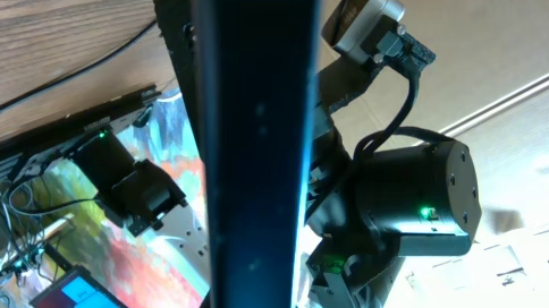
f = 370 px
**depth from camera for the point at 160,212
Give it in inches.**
It's 17.6in away.

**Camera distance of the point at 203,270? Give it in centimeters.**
45.1cm from the camera.

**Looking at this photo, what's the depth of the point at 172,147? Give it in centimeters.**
111.8cm.

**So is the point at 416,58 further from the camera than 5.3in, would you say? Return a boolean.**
true

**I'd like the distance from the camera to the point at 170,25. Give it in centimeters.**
16.8cm or so.

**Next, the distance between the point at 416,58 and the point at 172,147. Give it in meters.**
roughly 0.970m

